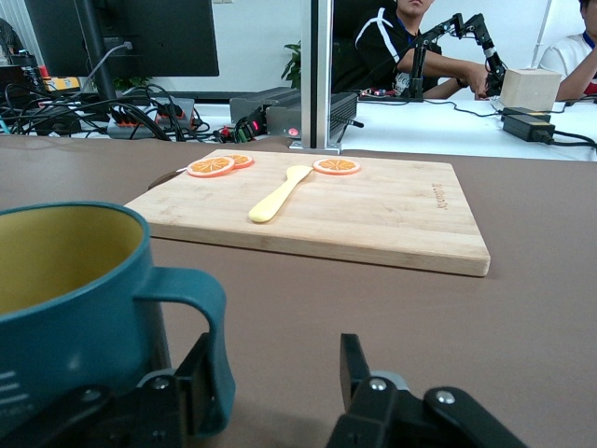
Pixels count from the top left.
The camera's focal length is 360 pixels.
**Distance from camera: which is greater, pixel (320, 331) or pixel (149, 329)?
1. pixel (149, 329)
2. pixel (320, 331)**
2.

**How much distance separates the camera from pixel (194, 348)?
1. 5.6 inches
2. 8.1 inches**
1.

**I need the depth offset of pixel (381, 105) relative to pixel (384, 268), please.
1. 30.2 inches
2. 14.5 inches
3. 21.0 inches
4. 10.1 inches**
1.

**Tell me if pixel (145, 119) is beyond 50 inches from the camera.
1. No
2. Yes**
1.

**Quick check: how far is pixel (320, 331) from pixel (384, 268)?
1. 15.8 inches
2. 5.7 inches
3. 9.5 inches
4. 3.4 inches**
4.

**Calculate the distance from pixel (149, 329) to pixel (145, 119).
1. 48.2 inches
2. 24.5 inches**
2.

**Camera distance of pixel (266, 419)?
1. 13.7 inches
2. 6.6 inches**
2.

